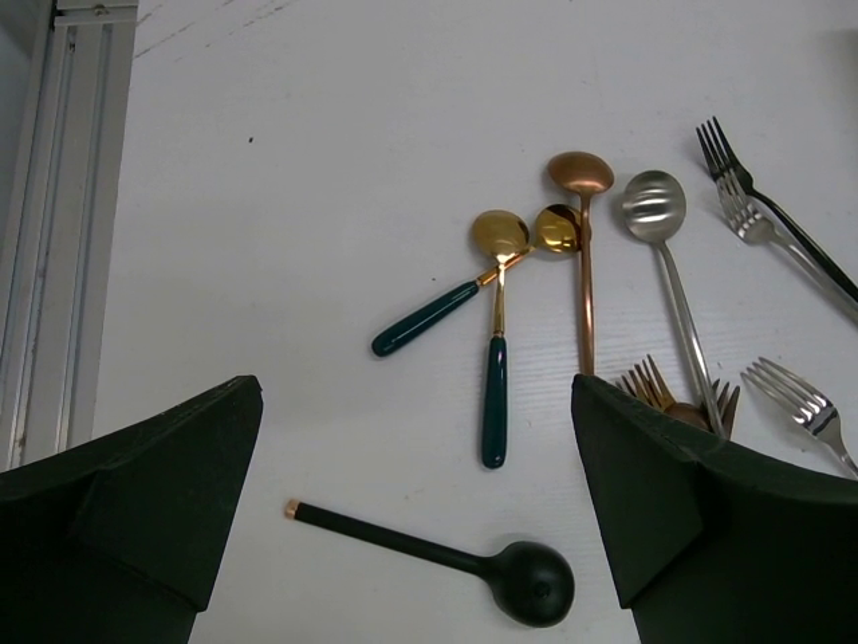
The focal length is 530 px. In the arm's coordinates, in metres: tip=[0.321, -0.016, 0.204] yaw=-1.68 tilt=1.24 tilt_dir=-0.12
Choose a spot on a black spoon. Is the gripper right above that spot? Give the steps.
Black spoon: at (528, 577)
Where the gripper would land: (418, 461)
Error right in the picture ≈ 0.063 m
Error up in the picture ≈ -0.067 m
Picture right, in the arm's axes = (cos(yaw), sin(yaw)) = (cos(-1.68), sin(-1.68)) = (-0.109, -0.994)
Picture up, in the arm's axes = (-sin(yaw), cos(yaw)) = (0.994, -0.109)
Move = error right × picture right + error up × picture up = 0.063 × (-0.109, -0.994) + (-0.067) × (0.994, -0.109) = (-0.073, -0.055) m
Target = tip + move = (0.321, -0.016) + (-0.073, -0.055) = (0.248, -0.071) m
Length of the move = √((-0.073)² + (-0.055)²) = 0.091 m
Lined up (within 0.02 m)? 0.091 ≥ 0.02, so no
